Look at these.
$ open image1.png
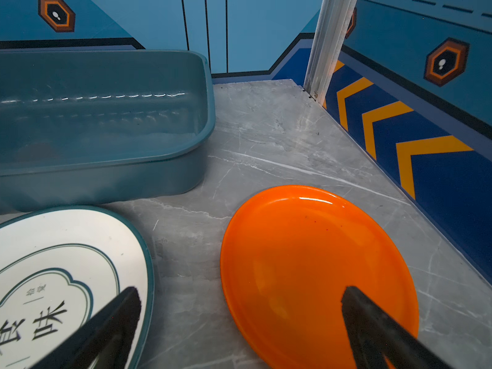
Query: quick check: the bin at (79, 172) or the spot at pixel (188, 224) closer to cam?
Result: the bin at (79, 172)
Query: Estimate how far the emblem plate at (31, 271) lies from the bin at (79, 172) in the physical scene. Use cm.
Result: 8.5 centimeters
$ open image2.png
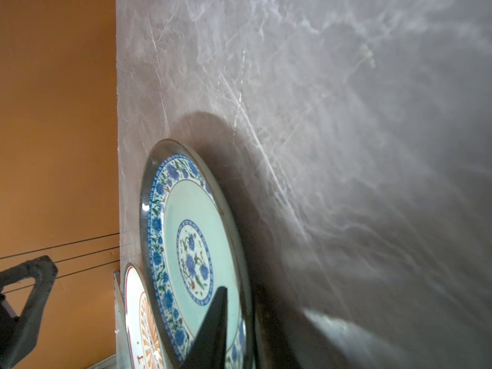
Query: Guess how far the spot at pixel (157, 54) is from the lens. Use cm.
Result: 17.5 centimeters
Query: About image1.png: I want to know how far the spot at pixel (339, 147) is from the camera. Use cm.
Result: 30.1 centimeters
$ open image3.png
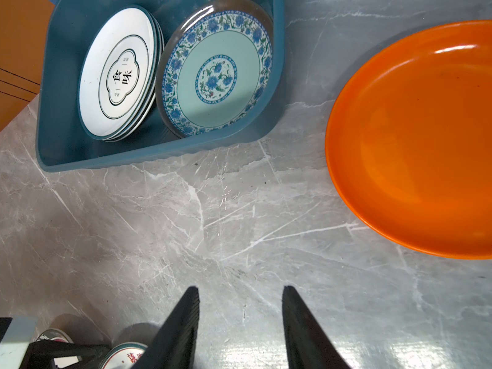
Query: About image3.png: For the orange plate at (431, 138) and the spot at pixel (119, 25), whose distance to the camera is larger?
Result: the spot at pixel (119, 25)
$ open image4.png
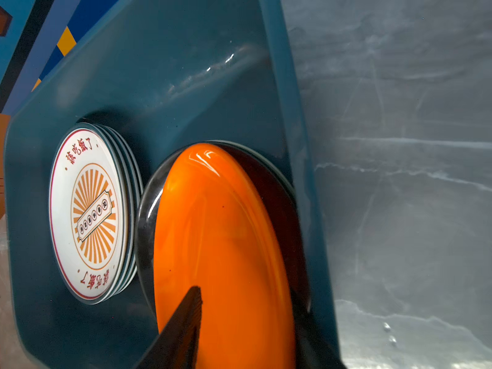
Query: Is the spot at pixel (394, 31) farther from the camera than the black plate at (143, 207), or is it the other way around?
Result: the black plate at (143, 207)
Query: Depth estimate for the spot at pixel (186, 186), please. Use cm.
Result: 14.4 centimeters
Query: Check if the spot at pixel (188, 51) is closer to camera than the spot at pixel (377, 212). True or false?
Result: false
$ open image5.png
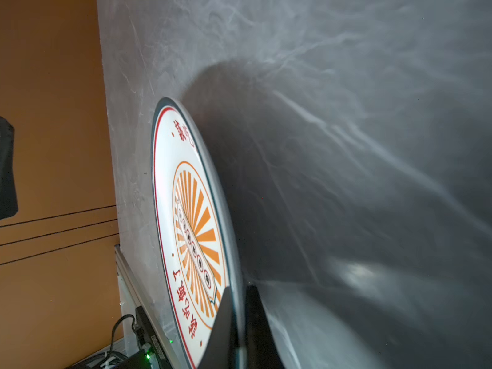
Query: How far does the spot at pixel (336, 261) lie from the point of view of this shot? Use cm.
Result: 8.9 centimeters
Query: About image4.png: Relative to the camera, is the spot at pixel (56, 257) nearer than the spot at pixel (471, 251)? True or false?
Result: false
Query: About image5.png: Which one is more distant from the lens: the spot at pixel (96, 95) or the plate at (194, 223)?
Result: the spot at pixel (96, 95)
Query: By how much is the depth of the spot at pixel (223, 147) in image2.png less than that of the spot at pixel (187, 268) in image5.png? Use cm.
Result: 6.2 centimeters
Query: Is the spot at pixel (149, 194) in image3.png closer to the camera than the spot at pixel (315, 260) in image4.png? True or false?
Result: false
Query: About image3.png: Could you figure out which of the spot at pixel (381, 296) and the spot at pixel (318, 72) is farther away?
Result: the spot at pixel (318, 72)
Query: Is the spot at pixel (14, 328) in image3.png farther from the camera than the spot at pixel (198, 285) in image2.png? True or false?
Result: true
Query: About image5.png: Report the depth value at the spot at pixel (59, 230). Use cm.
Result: 45.2 centimeters
